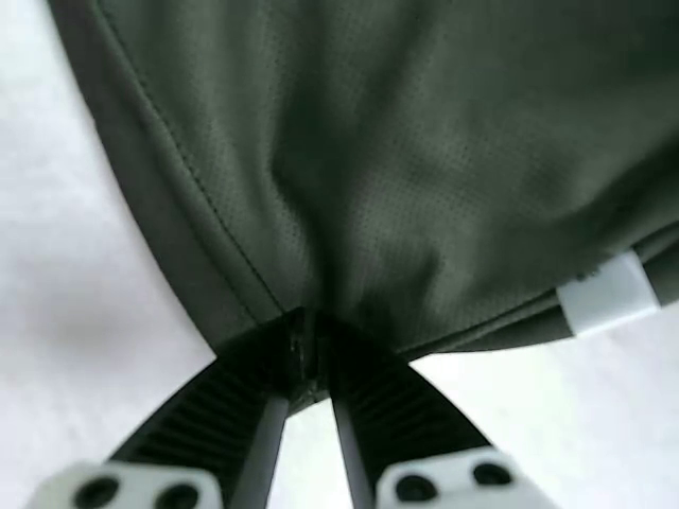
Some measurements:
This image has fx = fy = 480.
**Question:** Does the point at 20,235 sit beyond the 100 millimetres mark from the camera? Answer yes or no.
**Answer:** Yes

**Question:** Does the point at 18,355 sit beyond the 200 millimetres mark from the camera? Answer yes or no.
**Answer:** No

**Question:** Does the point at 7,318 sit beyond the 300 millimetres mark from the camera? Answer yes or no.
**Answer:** No

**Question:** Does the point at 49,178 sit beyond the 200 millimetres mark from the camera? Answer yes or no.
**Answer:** No

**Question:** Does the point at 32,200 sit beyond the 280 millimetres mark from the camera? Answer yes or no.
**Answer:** No

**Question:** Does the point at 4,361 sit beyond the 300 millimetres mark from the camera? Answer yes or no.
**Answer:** No

